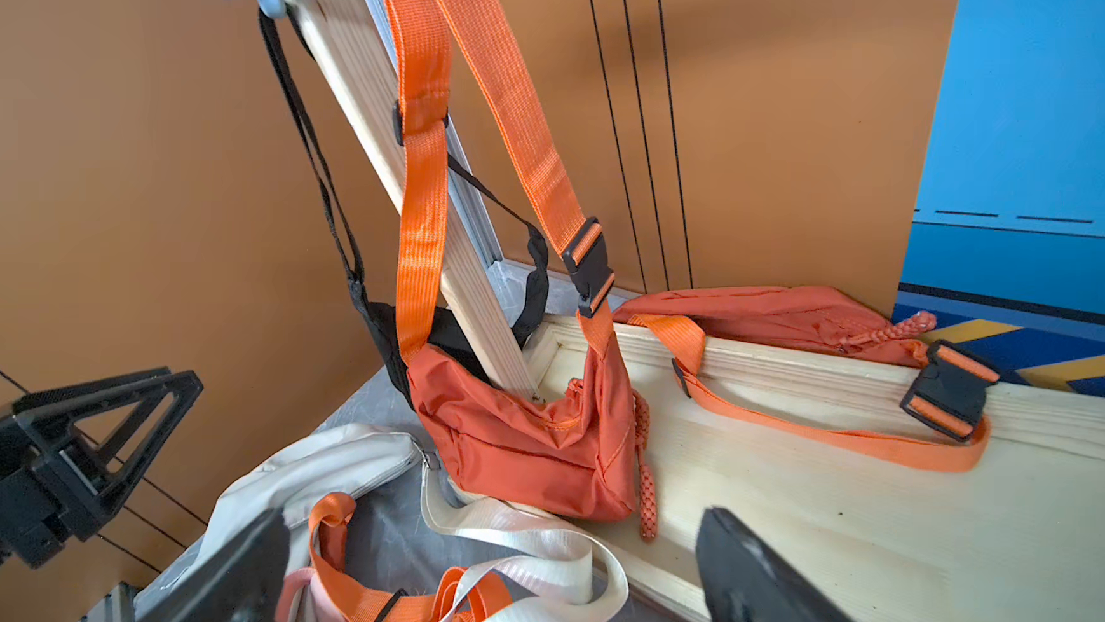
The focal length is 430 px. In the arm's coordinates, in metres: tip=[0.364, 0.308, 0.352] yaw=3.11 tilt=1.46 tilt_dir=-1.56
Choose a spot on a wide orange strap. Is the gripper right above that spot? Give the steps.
Wide orange strap: at (419, 28)
Going straight down, the gripper lands: below the picture
Offset right in the picture ≈ -0.015 m
Offset up in the picture ≈ 0.225 m
Picture right, in the arm's axes = (cos(yaw), sin(yaw)) = (cos(3.11), sin(3.11)) = (-1.000, 0.032)
Picture up, in the arm's axes = (-sin(yaw), cos(yaw)) = (-0.032, -1.000)
Move = offset right * picture right + offset up * picture up = -0.015 * (-1.000, 0.032) + 0.225 * (-0.032, -1.000) = (0.008, -0.225) m
Target = tip + move = (0.364, 0.308) + (0.008, -0.225) = (0.372, 0.083) m
Distance to move = sqrt(0.008^2 + (-0.225)^2) = 0.225 m
Lined up (within 0.02 m)? 0.225 >= 0.02, so no
